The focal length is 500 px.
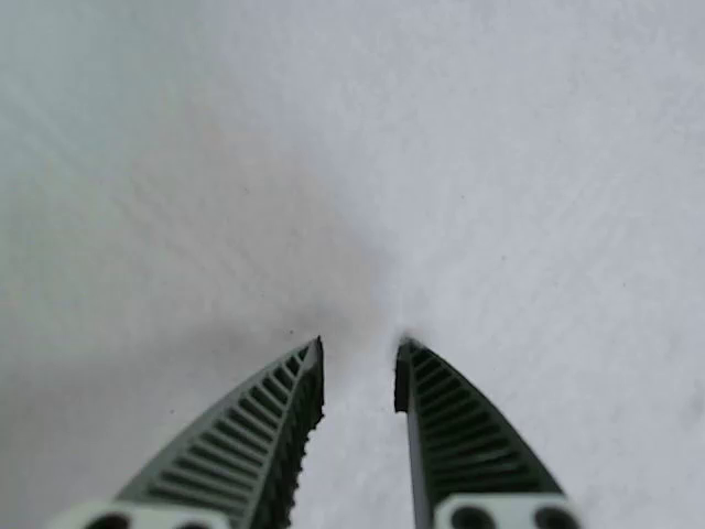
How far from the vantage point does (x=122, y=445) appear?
13.8 centimetres

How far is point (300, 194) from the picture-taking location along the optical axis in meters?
0.143

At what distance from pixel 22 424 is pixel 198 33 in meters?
0.120

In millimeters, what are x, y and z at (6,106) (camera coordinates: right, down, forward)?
(-99, -45, 141)

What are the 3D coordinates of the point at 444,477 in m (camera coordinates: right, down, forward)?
(0.016, 0.037, 0.087)

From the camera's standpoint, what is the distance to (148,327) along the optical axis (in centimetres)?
14.0

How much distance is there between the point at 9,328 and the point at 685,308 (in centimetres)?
19.3

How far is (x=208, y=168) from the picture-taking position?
0.468ft

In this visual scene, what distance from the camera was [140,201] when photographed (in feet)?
0.464

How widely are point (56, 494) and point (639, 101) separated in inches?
7.97

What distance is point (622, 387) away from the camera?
5.70 inches

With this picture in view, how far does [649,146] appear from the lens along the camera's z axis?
150 millimetres

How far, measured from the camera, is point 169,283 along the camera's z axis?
14.1 cm

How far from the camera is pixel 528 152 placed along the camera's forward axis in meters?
0.148

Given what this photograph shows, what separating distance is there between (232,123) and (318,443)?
94mm

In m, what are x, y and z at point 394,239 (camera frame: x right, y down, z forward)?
(0.012, -0.008, 0.144)

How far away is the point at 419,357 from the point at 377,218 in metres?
0.043

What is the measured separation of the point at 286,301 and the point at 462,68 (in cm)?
8.6
